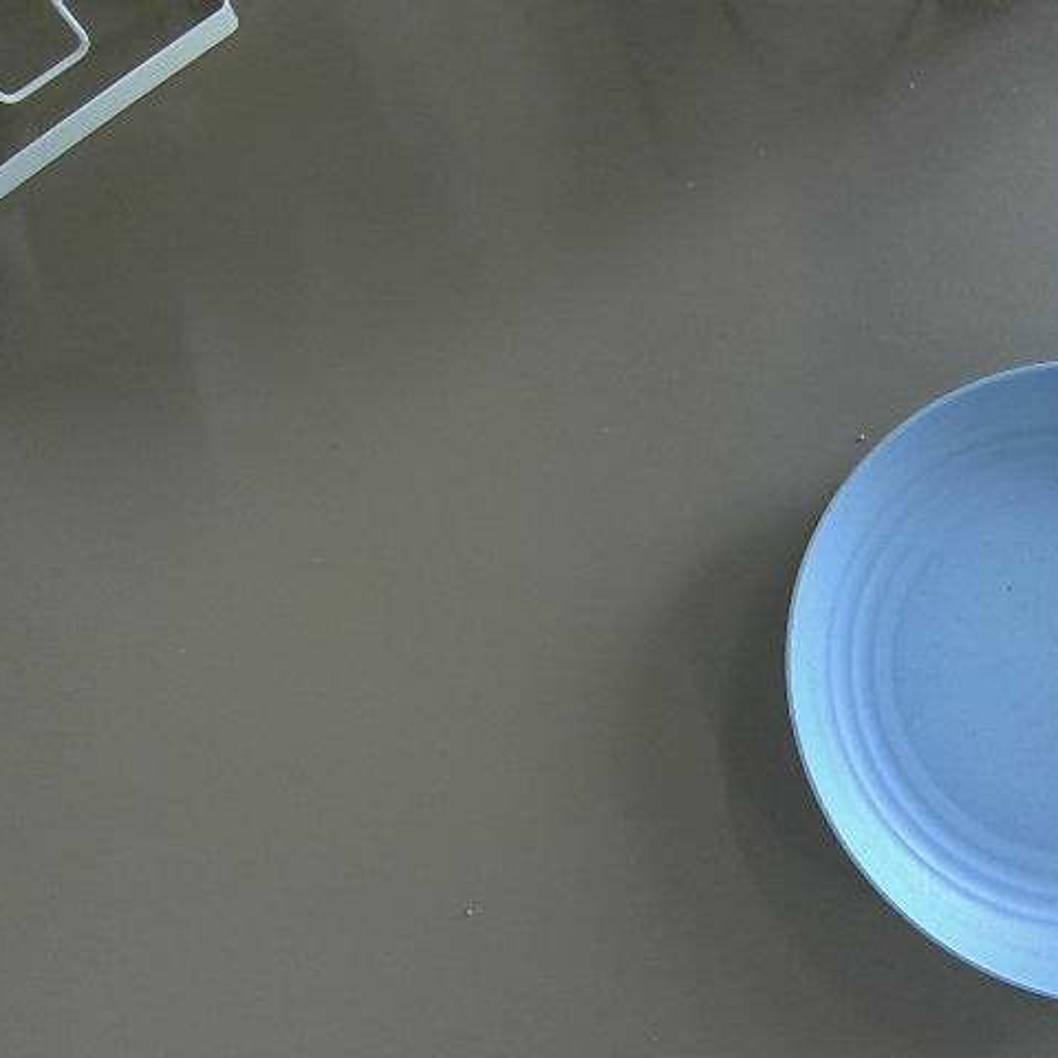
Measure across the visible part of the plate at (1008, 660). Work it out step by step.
True span ≈ 21.1 cm
Edge pixels: (1006, 373), (1006, 979)
Span in the image = 979 - 373 = 606 px
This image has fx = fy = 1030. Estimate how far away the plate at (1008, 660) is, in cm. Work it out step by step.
Distance = focal length · true span / span in the image = 1030 · 21.1 / 606 = 35.9 cm
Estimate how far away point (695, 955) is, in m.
0.38
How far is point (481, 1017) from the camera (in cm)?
37.7
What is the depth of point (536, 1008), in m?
0.38
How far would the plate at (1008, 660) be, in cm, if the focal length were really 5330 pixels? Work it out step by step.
Distance = focal length · true span / span in the image = 5330 · 21.1 / 606 = 185.6 cm
